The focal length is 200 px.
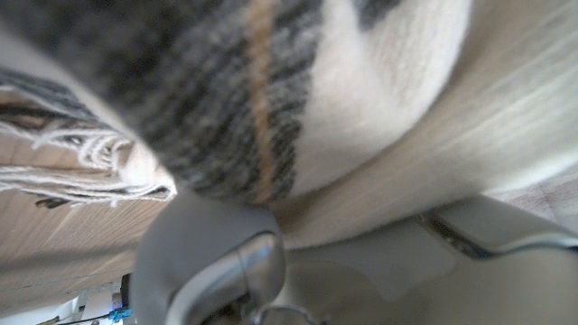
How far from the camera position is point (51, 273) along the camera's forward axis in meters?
0.362

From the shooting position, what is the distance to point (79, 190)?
0.555 feet

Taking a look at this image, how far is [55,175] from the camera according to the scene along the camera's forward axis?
15.2 cm

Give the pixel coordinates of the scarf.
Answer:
(270, 99)

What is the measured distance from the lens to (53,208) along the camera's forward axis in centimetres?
19.1

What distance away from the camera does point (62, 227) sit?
22.5 cm

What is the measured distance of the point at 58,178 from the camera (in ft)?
0.499
